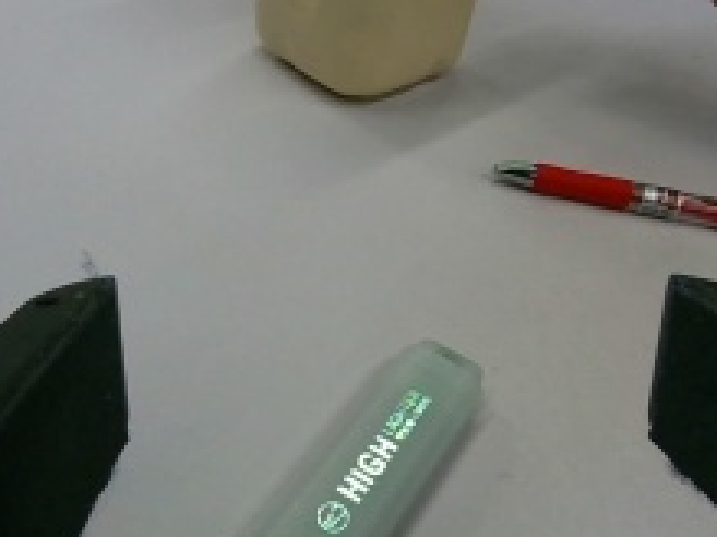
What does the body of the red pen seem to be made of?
It seems to be made mostly of plastic, with a shiny, metallic-looking tip.
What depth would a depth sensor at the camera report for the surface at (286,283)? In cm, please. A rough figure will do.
24 cm
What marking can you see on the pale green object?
It has the word "HIGH" printed in white capital letters, with a round logo beside it.
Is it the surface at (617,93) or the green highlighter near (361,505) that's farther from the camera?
the surface at (617,93)
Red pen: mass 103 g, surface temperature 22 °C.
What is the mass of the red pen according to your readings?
The red pen's mass is 103 g.
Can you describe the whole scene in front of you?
I'm looking down at a pale grey surface with a pale green highlighter near the bottom and a red pen on the right. The lower part of a beige container is visible at the top. The dark fingers of my gripper show at the left and right edges.
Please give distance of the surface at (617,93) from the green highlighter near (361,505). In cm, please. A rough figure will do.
29 cm
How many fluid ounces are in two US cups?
16 fluid ounces
